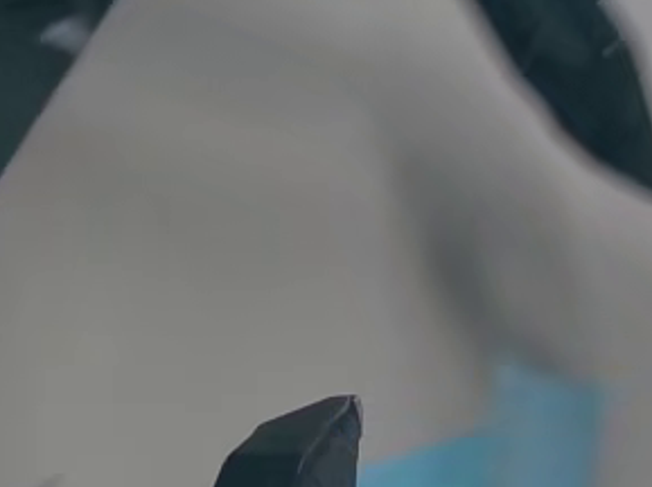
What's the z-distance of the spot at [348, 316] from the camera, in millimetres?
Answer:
232 mm
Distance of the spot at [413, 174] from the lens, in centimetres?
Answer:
27.9 cm
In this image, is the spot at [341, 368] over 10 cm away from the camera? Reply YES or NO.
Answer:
YES
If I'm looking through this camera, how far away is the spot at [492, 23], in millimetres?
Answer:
209 mm
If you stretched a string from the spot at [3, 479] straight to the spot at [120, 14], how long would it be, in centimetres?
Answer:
18.0 cm
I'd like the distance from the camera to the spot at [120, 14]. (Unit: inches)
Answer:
12.4 in
